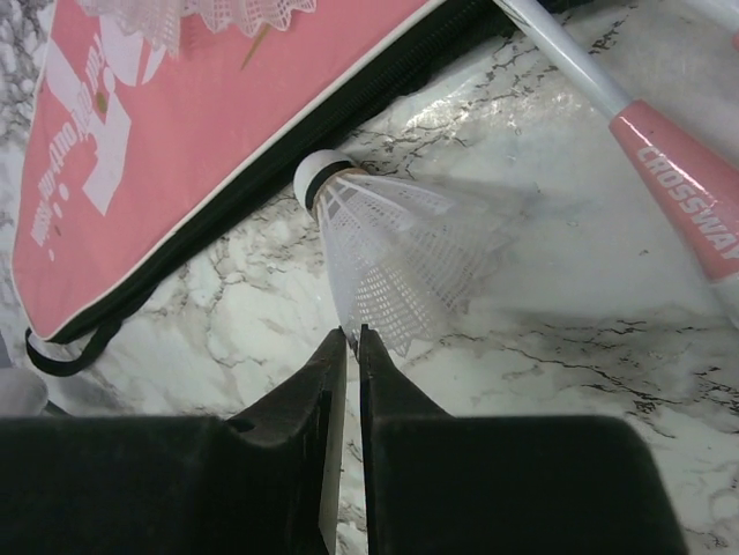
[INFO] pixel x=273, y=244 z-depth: 22.5 centimetres
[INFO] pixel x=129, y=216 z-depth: 27.4 centimetres
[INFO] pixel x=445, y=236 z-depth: 15.6 centimetres
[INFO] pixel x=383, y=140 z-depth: 17.2 centimetres
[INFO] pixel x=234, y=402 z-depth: 28.8 centimetres
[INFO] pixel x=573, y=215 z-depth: 13.9 centimetres
